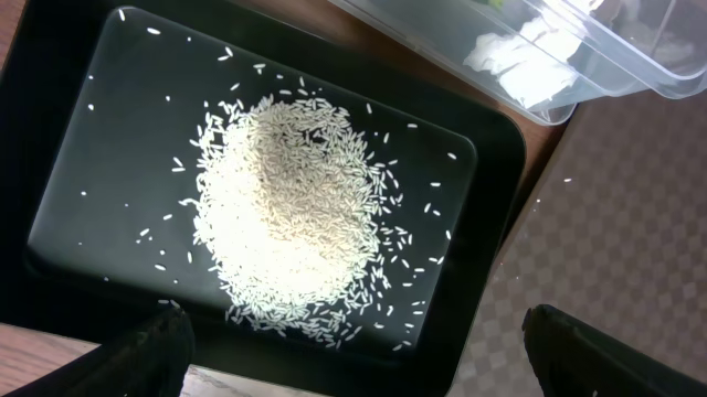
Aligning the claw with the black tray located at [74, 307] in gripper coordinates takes 15.8 cm to the left and 7.0 cm down.
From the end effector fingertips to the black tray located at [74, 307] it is 19.1 cm.
